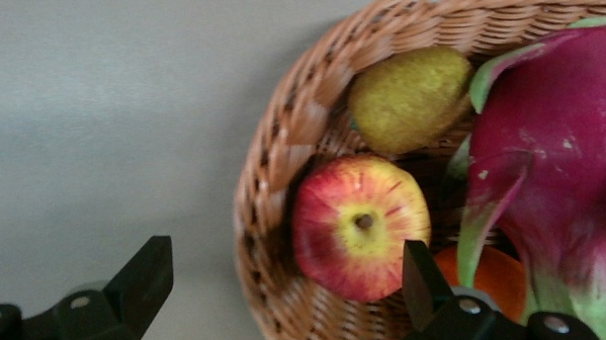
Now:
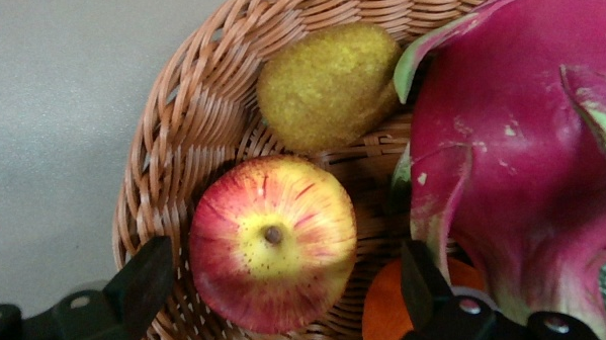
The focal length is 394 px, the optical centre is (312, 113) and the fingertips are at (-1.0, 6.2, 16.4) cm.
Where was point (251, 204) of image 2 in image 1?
[350, 196]
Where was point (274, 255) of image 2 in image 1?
[364, 237]
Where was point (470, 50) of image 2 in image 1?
[537, 73]
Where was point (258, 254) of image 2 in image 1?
[352, 236]
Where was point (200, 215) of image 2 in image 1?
[306, 201]
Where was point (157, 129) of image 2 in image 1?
[276, 129]
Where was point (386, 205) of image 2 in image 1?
[440, 200]
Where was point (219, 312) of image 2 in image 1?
[319, 281]
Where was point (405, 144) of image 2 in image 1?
[457, 148]
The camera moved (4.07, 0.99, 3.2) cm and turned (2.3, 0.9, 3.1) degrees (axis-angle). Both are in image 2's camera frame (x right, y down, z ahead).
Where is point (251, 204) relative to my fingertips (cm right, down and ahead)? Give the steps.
Match in image 1: (350, 196)
Lens distortion: small
Without the rotation = (350, 196) rotated by (-2.3, -0.9, -3.1) degrees = (349, 210)
Shift in x = 349 − 251 = 98 px
Pixels from centre = 349 − 312 = 37 px
Depth = (focal length × move right − pixels from centre × move ahead) ÷ shift = (394 × 4.07 − 37 × 3.2) ÷ 98 = (1603.58 − 118.4) ÷ 98 = 1485.18 ÷ 98 = 15.2 cm
Right of the camera = (x − centre x) × depth ÷ focal length = (251 − 312) × 15.2 ÷ 394 = -2.4 cm
Down from the camera = (y − centre y) × depth ÷ focal length = (204 − 113) × 15.2 ÷ 394 = 3.5 cm
Offset = (right, down, depth) − fingertips = (-2.4, 3.5, 15.2) − (-1.0, 6.2, 16.4) = (-1.4, -2.7, -1.2) cm
Would the fingertips close on that exact spot? no
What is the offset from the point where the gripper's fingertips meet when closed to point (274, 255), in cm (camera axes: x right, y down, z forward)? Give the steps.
Match in image 1: (364, 237)
Lens distortion: small
Without the rotation = (364, 237) rotated by (-2.3, -0.9, -3.1) degrees = (366, 251)
Shift in x = 366 − 274 = 92 px
Pixels from centre = 366 − 312 = 54 px
Depth = (focal length × move right − pixels from centre × move ahead) ÷ shift = (394 × 4.07 − 54 × 3.2) ÷ 92 = (1603.58 − 172.8) ÷ 92 = 1430.78 ÷ 92 = 15.6 cm
Right of the camera = (x − centre x) × depth ÷ focal length = (274 − 312) × 15.6 ÷ 394 = -1.5 cm
Down from the camera = (y − centre y) × depth ÷ focal length = (255 − 113) × 15.6 ÷ 394 = 5.6 cm
Offset = (right, down, depth) − fingertips = (-1.5, 5.6, 15.6) − (-1.0, 6.2, 16.4) = (-0.5, -0.6, -0.8) cm
Would the fingertips close on that exact spot? yes
